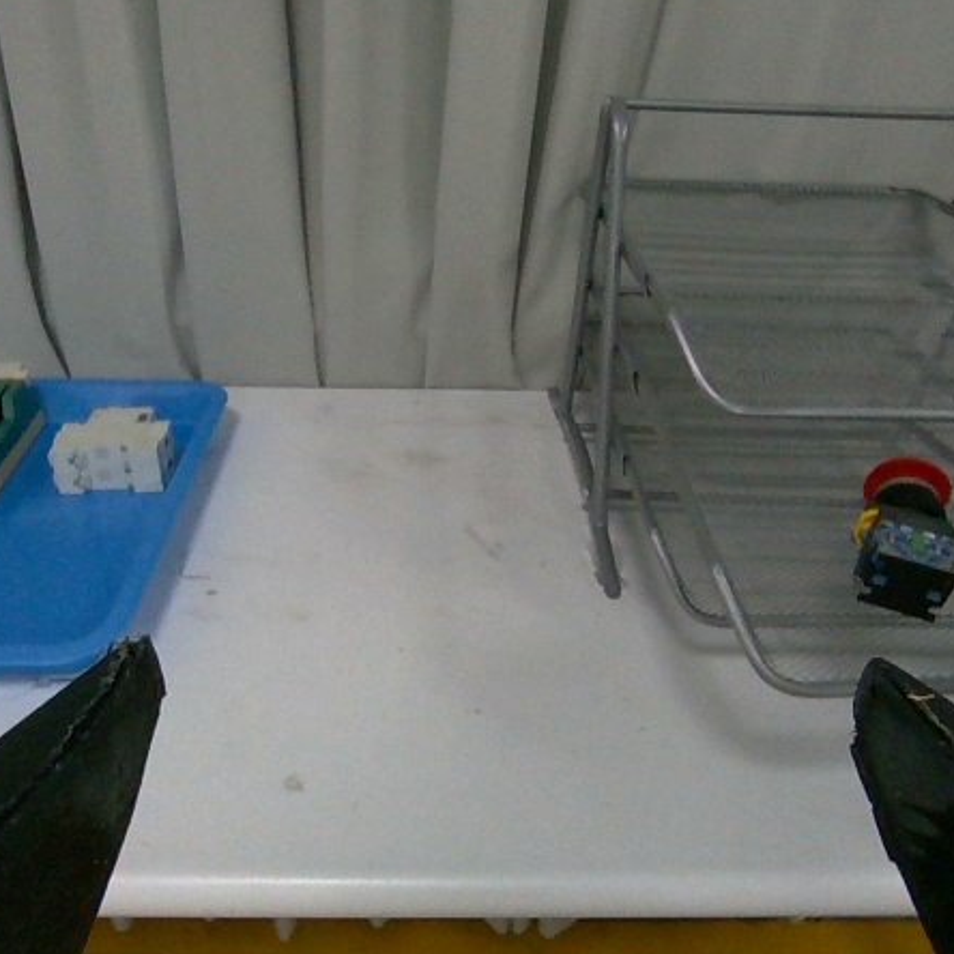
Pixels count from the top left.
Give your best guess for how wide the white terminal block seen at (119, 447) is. 8.6 centimetres
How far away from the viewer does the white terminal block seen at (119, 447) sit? 60.9 centimetres
